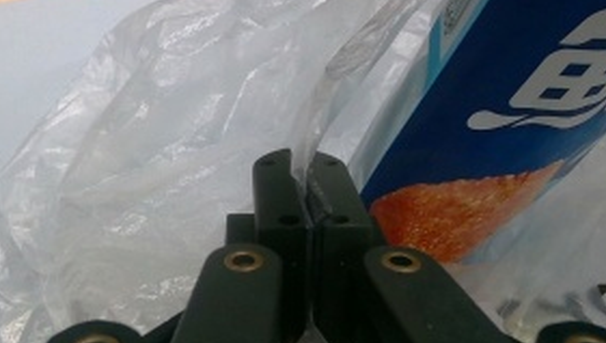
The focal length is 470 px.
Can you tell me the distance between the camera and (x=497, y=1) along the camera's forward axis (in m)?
0.10

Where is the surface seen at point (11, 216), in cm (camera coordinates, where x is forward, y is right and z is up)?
(19.8, -13.1, -2.0)

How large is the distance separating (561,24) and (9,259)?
0.21m

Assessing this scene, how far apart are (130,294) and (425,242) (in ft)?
0.39

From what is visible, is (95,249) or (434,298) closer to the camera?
(434,298)

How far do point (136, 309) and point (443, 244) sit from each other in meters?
0.12

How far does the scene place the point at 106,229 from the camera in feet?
0.65

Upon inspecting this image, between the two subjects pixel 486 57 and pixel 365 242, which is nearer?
pixel 365 242

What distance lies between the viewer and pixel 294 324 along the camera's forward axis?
3.48 inches

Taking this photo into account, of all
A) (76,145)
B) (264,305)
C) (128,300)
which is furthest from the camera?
(76,145)

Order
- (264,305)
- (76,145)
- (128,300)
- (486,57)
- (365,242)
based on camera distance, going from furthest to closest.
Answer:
1. (76,145)
2. (128,300)
3. (486,57)
4. (365,242)
5. (264,305)

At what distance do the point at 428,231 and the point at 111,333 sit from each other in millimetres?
129

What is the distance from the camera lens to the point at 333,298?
0.09 meters

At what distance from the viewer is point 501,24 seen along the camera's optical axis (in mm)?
98

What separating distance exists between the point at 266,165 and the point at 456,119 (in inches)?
1.77

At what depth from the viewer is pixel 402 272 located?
76mm

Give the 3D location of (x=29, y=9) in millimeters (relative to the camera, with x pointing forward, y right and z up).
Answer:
(292, -176, 104)

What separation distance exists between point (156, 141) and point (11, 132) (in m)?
0.08

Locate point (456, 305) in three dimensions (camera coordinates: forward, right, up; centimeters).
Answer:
(6.8, 2.2, -1.9)

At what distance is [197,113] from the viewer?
0.769 feet

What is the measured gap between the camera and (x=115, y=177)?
0.702 feet

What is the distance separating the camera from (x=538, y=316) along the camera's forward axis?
22.6cm
